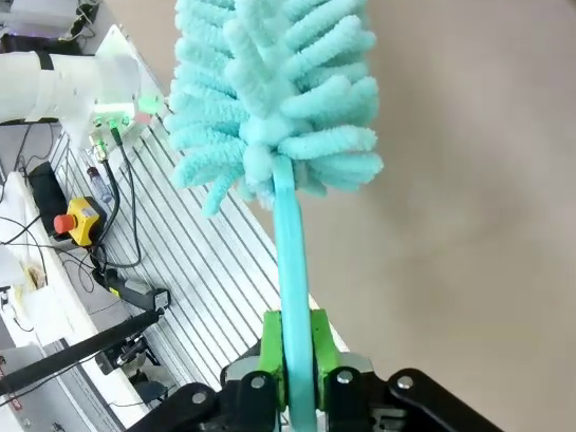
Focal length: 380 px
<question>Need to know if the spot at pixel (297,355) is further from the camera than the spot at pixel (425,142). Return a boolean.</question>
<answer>false</answer>
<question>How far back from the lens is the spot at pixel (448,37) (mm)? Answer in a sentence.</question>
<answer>The camera sees the spot at pixel (448,37) at a depth of 281 millimetres.</answer>
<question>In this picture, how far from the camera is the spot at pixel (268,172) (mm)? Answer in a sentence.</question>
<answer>The distance from the camera to the spot at pixel (268,172) is 155 millimetres.</answer>
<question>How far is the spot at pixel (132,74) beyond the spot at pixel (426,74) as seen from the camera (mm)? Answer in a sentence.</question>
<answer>The depth of the spot at pixel (132,74) exceeds that of the spot at pixel (426,74) by 319 millimetres.</answer>
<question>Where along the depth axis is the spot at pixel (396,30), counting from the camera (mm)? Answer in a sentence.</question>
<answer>In this image, the depth of the spot at pixel (396,30) is roughly 301 millimetres.</answer>
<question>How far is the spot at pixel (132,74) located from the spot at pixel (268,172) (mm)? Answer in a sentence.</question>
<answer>The spot at pixel (132,74) and the spot at pixel (268,172) sit about 587 millimetres from each other.</answer>
